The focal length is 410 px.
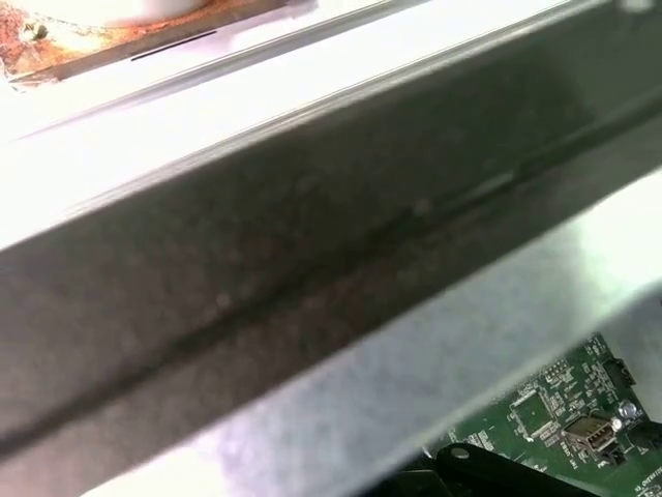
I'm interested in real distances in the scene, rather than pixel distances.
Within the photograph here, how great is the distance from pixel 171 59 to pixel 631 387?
0.270 meters

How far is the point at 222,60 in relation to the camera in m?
0.207

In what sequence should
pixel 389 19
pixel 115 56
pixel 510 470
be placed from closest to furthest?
pixel 510 470 < pixel 115 56 < pixel 389 19

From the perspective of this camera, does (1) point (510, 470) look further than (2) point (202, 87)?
No

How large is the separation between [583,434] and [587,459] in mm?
18

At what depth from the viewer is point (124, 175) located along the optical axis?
189 mm

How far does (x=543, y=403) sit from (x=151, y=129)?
22.0 centimetres

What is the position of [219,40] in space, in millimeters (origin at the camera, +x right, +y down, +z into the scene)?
(-56, -108, 208)

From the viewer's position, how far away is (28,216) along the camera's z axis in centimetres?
17.8

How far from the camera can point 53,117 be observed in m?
0.187

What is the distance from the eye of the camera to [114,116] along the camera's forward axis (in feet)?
0.631

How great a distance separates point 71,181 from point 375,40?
170 millimetres

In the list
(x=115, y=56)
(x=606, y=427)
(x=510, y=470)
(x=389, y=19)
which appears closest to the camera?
(x=510, y=470)

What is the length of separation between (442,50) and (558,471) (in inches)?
8.62

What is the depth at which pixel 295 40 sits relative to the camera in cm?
21.6

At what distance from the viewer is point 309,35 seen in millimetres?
218

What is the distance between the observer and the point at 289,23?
217 millimetres

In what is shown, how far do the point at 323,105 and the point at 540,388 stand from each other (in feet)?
0.559

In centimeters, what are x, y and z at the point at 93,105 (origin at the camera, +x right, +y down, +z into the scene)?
(-11.1, -6.9, 19.1)

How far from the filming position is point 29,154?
0.183 metres

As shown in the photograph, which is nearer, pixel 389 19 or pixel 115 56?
pixel 115 56

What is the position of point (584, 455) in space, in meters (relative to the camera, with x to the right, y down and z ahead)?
(0.114, 0.090, 0.180)

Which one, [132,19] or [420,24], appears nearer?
[132,19]
